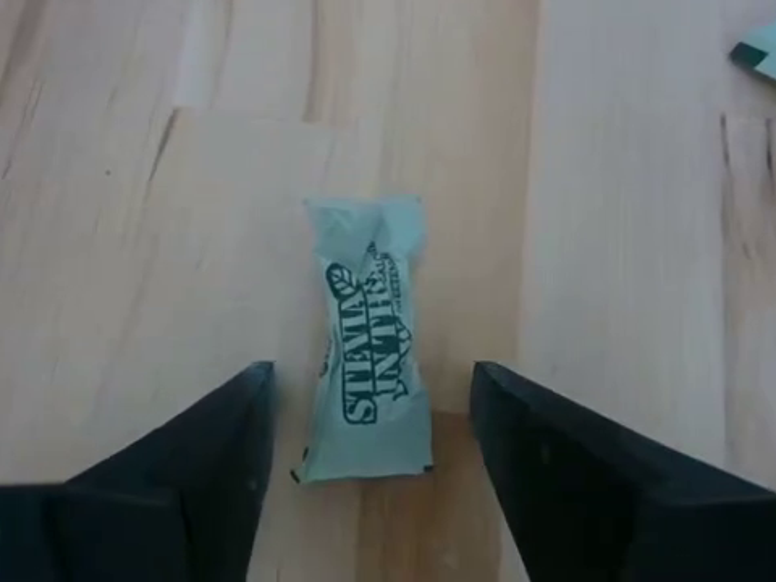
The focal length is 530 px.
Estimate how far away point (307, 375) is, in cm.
10.5
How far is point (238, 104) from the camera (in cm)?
11.8
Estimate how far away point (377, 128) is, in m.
0.12
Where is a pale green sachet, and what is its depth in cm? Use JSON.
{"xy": [372, 421], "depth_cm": 9.5}
